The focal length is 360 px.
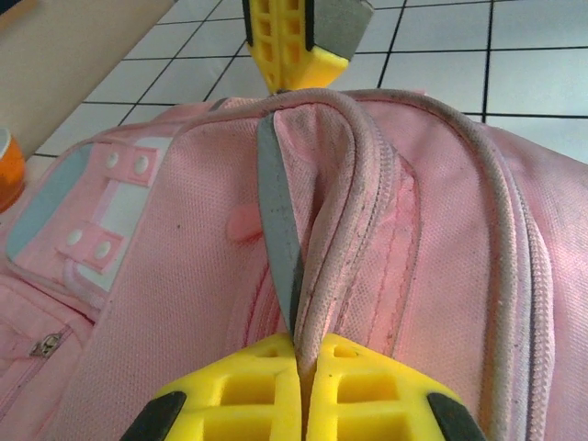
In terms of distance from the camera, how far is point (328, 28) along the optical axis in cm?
18.2

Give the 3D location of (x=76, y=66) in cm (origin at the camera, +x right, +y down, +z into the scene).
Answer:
(-31.1, -22.5, 51.9)

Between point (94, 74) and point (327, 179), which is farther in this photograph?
point (94, 74)

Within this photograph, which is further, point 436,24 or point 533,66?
point 436,24

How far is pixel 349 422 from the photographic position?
0.058 m

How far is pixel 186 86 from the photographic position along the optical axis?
459 mm

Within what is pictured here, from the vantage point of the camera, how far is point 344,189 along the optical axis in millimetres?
95

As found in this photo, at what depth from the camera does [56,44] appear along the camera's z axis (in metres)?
0.492

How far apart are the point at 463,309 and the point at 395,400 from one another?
0.136 ft

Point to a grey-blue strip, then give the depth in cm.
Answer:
(277,211), 10.5 cm

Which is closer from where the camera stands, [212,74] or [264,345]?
[264,345]

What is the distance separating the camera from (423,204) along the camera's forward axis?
11.1 centimetres

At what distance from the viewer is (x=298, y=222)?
0.103 m

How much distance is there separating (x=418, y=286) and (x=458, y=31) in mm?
407

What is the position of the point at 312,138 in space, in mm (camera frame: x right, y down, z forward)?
(6, -26, 114)

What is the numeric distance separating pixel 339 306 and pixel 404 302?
0.072 ft

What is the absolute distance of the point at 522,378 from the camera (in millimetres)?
83

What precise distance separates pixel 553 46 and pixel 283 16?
1.035ft
